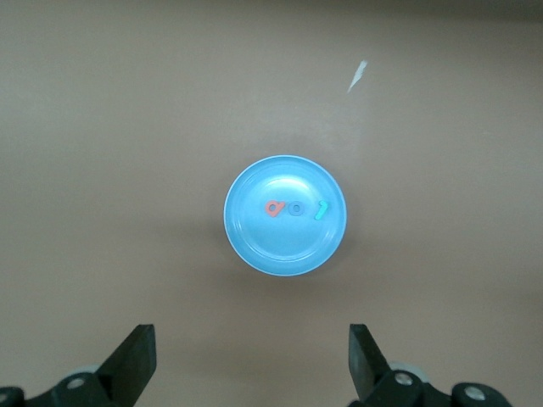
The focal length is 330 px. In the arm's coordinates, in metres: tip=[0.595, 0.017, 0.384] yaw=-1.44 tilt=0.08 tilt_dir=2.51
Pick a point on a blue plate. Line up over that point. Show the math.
Blue plate: pixel (285, 208)
Where the gripper would land: (280, 211)
Offset right in the picture: about 0.009 m
Offset up in the picture: about 0.006 m
Picture right, in the arm's axes = (cos(yaw), sin(yaw)) = (cos(-1.44), sin(-1.44)) = (0.130, -0.991)
Picture up, in the arm's axes = (-sin(yaw), cos(yaw)) = (0.991, 0.130)
Move = offset right * picture right + offset up * picture up = 0.009 * (0.130, -0.991) + 0.006 * (0.991, 0.130) = (0.007, -0.008) m
Goal = tip + move = (0.595, 0.017) + (0.007, -0.008) = (0.602, 0.009) m
Length of the move = sqrt(0.007^2 + (-0.008)^2) = 0.011 m
Lined up before moving (within 0.02 m)? 0.011 < 0.02, so yes
